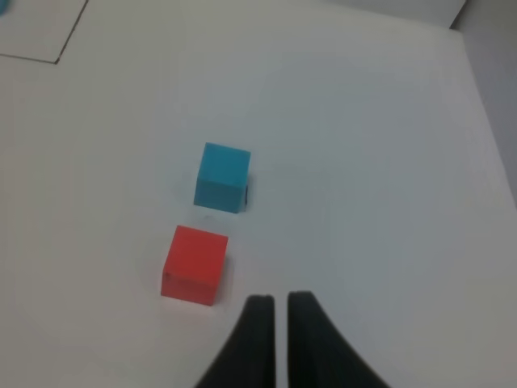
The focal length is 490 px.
What is the distance between the camera and the red cube located at (195, 263)?
1. 0.355 m
2. 0.622 m
1. 0.355 m
Do you know how wide the red cube located at (195, 263) is?
1. 0.027 m
2. 0.017 m
3. 0.041 m
4. 0.064 m
3. 0.041 m
To grasp the light blue cube located at (224, 176), what opening width is needed?
1. 0.041 m
2. 0.023 m
1. 0.041 m
